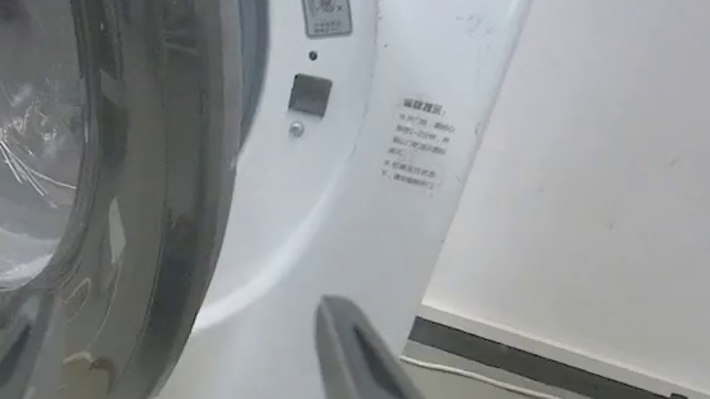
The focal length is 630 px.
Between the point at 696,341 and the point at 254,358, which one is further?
the point at 696,341

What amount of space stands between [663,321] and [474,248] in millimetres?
252

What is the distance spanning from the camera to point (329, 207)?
395 millimetres

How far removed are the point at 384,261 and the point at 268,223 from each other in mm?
81

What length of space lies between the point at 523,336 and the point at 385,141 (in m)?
0.694

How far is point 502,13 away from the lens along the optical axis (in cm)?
34.3

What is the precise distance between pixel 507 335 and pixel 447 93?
2.298 feet

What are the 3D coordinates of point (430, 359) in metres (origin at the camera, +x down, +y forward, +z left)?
(0.245, 1.001, -0.113)

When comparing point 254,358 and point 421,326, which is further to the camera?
point 421,326

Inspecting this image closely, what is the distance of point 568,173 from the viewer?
2.964 feet

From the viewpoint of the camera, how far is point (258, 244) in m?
0.430

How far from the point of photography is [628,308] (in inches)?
37.19

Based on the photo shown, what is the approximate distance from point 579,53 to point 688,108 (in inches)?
5.32

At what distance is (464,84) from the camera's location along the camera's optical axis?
35.6cm

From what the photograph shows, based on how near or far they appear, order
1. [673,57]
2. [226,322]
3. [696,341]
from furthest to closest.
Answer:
[696,341]
[673,57]
[226,322]

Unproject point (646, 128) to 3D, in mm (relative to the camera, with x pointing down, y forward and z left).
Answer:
(-78, 868, -332)

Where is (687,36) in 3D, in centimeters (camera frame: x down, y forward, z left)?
(-17.5, 83.1, -35.4)

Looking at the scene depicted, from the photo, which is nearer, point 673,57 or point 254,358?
point 254,358

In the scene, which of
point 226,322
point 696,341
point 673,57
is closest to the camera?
point 226,322

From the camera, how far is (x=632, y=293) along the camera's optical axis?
93.7 cm

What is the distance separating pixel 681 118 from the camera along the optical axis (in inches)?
33.79

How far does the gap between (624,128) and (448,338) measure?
365 mm

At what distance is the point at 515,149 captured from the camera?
0.905 metres
